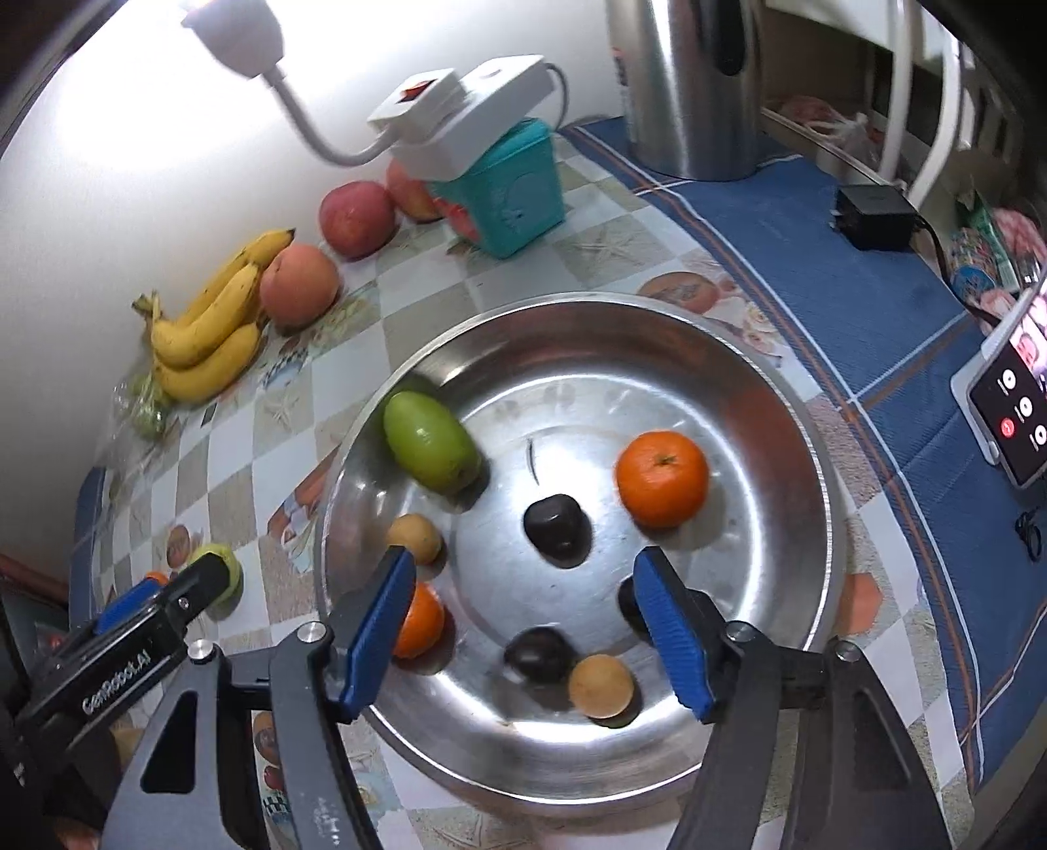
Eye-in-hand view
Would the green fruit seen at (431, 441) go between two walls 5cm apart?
Yes
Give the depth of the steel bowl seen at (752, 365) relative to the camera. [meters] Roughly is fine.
Approximately 0.15m.
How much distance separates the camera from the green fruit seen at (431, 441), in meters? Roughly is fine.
0.18m, roughly.
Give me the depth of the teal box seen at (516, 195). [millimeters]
Close to 225mm.
